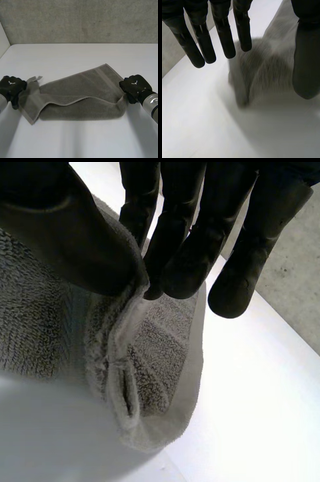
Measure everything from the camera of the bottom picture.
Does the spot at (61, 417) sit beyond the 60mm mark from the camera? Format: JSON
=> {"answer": true}
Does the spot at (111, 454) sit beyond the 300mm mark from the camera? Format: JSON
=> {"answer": false}
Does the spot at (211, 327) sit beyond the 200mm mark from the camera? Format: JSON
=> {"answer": true}
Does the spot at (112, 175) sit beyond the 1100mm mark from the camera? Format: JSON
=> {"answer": false}
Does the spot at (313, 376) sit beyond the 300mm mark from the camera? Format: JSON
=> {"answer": true}
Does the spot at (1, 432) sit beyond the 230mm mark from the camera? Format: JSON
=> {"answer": false}
